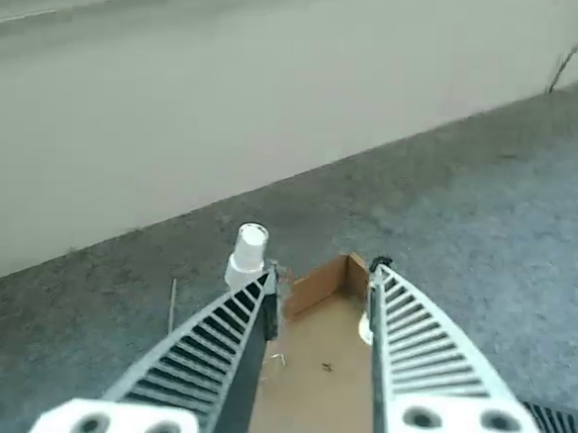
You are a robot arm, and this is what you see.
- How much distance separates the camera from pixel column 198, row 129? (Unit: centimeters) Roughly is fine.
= 46
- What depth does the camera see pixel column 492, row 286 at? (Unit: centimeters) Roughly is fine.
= 40
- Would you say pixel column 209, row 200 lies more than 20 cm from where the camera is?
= Yes.
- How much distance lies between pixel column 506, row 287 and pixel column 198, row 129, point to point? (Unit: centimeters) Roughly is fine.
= 33
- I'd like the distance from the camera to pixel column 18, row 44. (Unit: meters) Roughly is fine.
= 0.35
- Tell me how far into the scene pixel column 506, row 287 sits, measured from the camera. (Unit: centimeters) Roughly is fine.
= 40
